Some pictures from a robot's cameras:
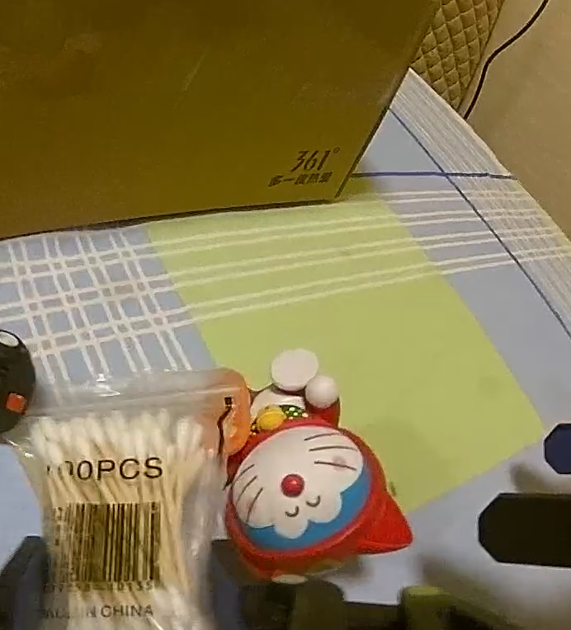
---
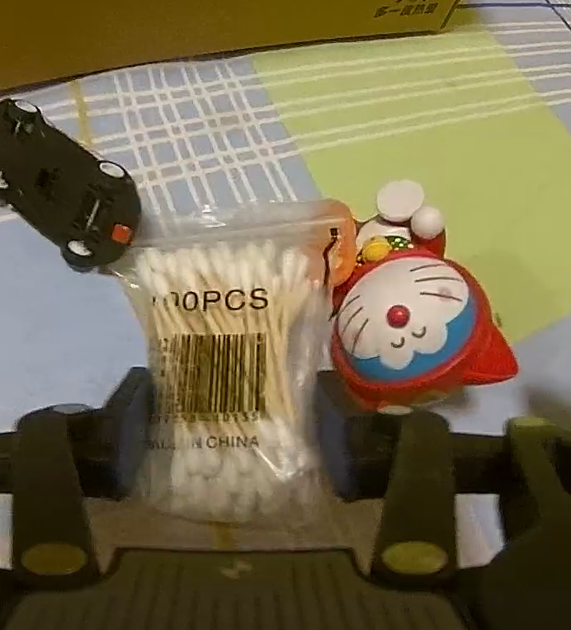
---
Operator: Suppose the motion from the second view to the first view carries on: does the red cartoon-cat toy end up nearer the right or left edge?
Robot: left
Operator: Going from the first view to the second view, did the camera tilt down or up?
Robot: down
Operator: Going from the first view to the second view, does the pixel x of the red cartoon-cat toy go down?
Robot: no
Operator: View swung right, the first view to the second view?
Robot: no
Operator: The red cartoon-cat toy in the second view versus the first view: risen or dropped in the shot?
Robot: risen
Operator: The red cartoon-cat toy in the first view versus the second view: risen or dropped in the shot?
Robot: dropped
